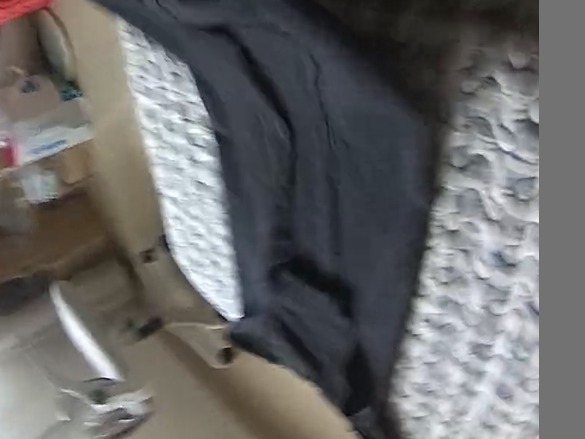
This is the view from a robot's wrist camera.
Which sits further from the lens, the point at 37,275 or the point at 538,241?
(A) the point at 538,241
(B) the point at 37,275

B

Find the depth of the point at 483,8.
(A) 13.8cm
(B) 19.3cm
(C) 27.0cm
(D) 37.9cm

C

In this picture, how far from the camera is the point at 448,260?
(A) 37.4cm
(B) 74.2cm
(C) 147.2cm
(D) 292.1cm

A

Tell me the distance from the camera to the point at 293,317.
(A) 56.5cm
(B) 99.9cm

A

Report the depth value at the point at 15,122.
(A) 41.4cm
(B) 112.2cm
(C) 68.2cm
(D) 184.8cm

D

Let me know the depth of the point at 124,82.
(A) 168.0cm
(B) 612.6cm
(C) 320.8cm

A

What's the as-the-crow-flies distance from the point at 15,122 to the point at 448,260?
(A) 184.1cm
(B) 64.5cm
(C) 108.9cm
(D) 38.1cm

A

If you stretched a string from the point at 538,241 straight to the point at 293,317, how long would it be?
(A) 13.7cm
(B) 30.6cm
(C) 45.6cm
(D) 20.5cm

B

